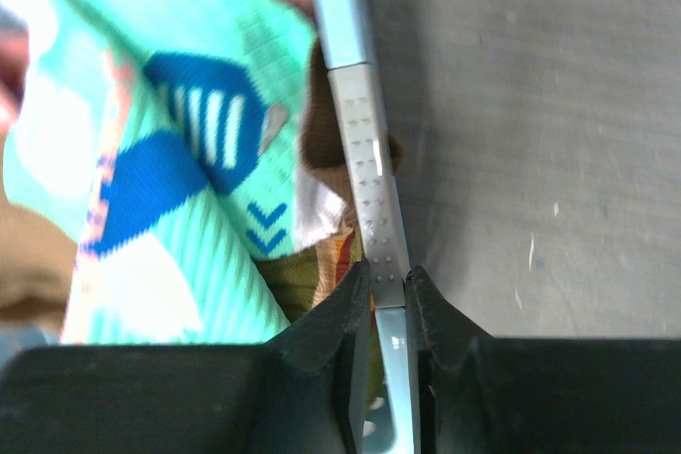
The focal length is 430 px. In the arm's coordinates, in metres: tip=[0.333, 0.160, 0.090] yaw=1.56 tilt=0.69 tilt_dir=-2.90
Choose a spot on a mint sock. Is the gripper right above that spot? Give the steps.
Mint sock: at (104, 171)
Spot straight below the gripper: (420, 225)
Gap right in the picture ≈ -0.091 m
Gap up in the picture ≈ 0.036 m
Picture right, in the arm's axes = (cos(yaw), sin(yaw)) = (cos(1.56), sin(1.56)) = (0.011, 1.000)
Picture up, in the arm's axes = (-sin(yaw), cos(yaw)) = (-1.000, 0.011)
Move = gap right * picture right + gap up * picture up = -0.091 * (0.011, 1.000) + 0.036 * (-1.000, 0.011) = (-0.037, -0.091) m
Target = tip + move = (0.333, 0.160) + (-0.037, -0.091) = (0.296, 0.069) m
Distance to move = sqrt((-0.037)^2 + (-0.091)^2) = 0.098 m
Lined up (within 0.02 m)? 0.098 >= 0.02, so no
